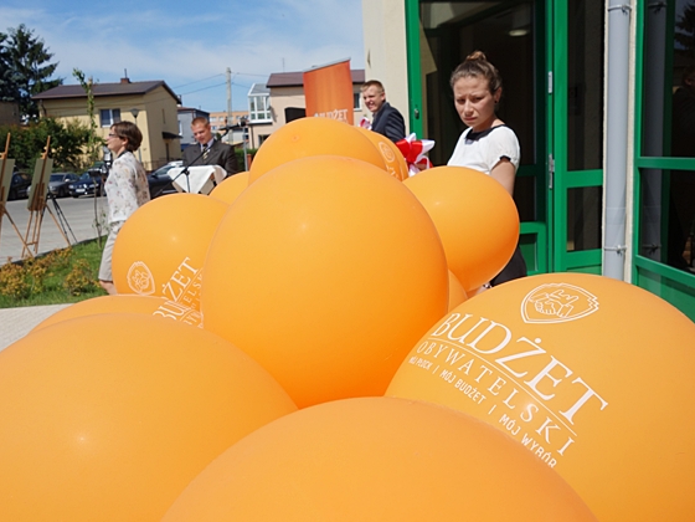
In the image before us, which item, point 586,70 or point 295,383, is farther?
point 586,70

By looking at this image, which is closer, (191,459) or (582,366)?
(191,459)

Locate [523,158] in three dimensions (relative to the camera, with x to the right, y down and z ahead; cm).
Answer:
(179, -105, 610)

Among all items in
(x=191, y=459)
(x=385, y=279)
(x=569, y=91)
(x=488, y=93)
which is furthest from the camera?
(x=569, y=91)

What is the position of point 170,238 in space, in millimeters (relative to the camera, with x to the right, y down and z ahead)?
(-684, -89, 2290)

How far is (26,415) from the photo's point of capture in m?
1.08

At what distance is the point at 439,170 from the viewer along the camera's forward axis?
256 centimetres

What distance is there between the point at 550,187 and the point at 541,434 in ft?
14.7

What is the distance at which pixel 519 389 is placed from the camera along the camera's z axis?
1274 mm

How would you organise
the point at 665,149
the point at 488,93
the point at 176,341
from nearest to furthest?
1. the point at 176,341
2. the point at 488,93
3. the point at 665,149

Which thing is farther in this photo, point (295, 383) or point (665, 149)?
point (665, 149)

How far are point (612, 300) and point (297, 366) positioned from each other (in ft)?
2.62

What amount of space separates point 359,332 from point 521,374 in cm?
42

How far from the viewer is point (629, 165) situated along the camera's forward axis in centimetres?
454

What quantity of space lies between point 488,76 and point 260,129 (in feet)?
186

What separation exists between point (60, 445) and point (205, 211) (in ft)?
4.83

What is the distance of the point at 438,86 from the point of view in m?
6.48

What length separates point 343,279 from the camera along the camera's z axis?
150cm

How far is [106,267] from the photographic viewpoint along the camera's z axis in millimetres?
5577

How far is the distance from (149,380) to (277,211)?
1.94 feet

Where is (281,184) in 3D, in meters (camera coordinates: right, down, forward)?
(-0.18, -0.21, 1.64)

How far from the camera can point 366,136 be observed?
3113 millimetres

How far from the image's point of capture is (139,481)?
3.44 feet
